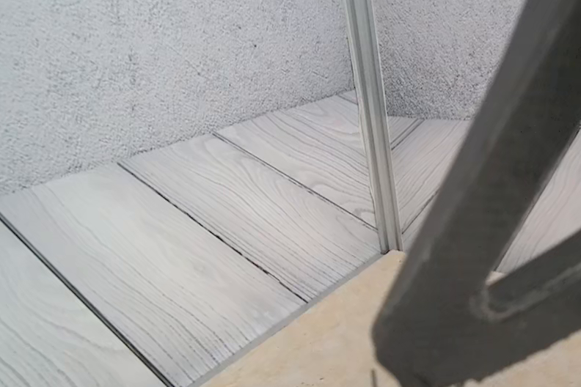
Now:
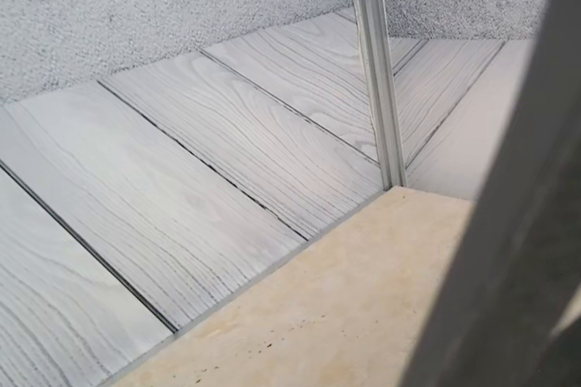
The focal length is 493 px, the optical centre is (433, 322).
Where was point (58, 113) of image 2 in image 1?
[79, 192]
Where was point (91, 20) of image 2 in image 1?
[115, 109]
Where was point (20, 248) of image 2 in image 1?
[35, 316]
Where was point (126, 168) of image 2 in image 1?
[139, 240]
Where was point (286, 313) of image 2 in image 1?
[285, 376]
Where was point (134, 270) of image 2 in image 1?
[141, 335]
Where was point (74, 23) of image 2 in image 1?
[99, 113]
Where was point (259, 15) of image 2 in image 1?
[267, 99]
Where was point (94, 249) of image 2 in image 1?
[104, 316]
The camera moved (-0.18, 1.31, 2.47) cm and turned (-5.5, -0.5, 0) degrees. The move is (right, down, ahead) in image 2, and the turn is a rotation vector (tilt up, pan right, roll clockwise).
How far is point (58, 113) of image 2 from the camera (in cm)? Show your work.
Match in image 1: (79, 192)
Lens distortion: small, but non-square pixels can throw off triangulation
Depth ~ 45.2 cm
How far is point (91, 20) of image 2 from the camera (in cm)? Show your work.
Match in image 1: (115, 109)
Lens distortion: small, but non-square pixels can throw off triangulation
Depth ~ 46.1 cm
